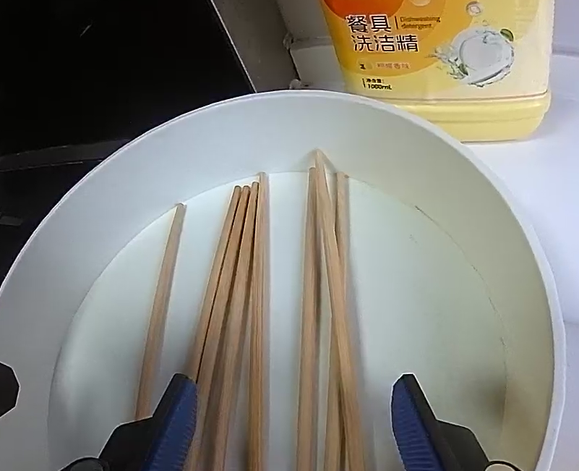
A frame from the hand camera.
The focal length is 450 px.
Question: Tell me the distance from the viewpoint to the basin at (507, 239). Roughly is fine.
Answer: 16 centimeters or so.

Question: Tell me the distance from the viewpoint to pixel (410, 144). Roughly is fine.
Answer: 21 centimeters or so.

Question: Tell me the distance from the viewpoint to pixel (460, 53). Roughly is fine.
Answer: 22 centimeters or so.

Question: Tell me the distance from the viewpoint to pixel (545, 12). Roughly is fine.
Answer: 19 centimeters or so.

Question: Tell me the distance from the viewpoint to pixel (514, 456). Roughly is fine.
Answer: 13 centimeters or so.

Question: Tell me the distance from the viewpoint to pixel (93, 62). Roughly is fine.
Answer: 32 centimeters or so.

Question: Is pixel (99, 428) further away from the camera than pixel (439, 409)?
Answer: yep

